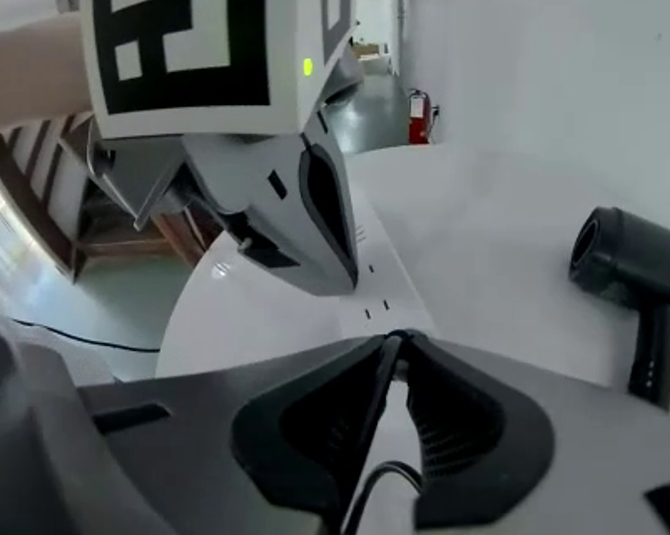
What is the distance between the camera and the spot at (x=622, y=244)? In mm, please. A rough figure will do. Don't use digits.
ninety-nine millimetres
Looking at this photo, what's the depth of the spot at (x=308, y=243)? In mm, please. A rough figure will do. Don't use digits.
one hundred thirty millimetres
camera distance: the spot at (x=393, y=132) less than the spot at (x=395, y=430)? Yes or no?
no
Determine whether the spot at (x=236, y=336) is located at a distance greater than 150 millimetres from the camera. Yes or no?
yes
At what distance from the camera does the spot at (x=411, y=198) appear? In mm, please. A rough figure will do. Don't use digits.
two hundred sixty-eight millimetres
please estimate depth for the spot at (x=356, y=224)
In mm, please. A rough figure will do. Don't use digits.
two hundred fifteen millimetres
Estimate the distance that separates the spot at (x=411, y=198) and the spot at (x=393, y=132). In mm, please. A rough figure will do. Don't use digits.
two thousand five hundred sixty-two millimetres
